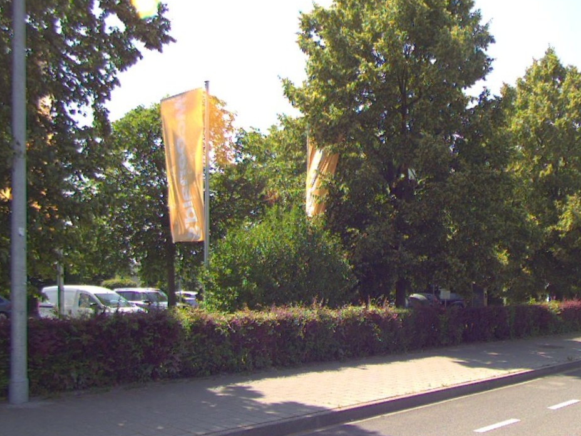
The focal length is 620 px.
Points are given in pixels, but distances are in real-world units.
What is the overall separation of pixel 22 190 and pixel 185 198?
697 centimetres

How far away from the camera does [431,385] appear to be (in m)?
8.85

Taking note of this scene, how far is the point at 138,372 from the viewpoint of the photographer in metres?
8.96

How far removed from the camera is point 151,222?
60.7 ft

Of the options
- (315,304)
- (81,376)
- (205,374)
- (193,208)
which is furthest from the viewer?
(193,208)

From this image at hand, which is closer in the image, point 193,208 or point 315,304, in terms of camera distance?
point 315,304

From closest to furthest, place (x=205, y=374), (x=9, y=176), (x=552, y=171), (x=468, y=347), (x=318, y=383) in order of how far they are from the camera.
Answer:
(x=9, y=176) → (x=318, y=383) → (x=205, y=374) → (x=468, y=347) → (x=552, y=171)

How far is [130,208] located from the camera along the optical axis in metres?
18.7

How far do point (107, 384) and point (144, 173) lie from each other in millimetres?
13362

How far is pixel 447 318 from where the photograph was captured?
1496cm

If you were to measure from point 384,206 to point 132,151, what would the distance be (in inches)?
382

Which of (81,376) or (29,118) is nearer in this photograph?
(81,376)

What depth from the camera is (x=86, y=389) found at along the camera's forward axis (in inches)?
324

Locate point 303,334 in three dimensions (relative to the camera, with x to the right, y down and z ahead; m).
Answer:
(0.25, 2.10, 11.37)

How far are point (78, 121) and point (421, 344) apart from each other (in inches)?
340

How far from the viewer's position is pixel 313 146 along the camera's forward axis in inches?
667

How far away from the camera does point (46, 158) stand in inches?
346

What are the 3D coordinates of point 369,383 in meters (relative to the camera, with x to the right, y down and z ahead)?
(1.17, 2.33, 8.82)

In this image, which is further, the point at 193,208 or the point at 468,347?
the point at 193,208

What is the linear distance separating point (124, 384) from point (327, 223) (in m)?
8.90

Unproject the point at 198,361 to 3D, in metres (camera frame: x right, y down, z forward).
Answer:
(-1.44, 2.17, 9.64)

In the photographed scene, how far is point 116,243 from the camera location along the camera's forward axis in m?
18.7

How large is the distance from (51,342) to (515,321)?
13.8 m
